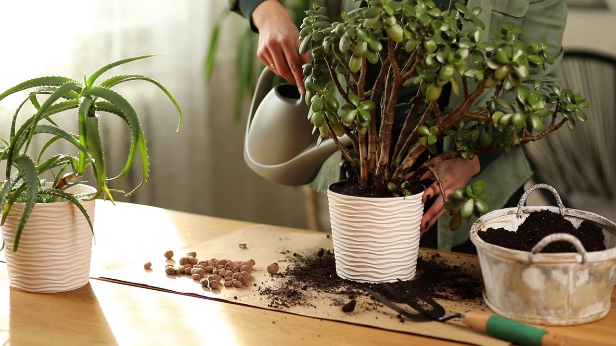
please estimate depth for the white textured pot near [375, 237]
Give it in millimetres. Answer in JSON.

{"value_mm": 1323}

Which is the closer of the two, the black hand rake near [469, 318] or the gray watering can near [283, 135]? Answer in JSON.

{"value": "black hand rake"}

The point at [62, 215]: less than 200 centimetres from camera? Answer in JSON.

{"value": true}

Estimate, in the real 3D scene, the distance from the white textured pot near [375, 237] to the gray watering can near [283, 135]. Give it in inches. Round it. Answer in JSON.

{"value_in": 11}

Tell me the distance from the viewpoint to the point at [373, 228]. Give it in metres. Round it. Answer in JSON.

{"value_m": 1.32}

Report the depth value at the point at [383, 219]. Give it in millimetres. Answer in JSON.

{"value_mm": 1312}

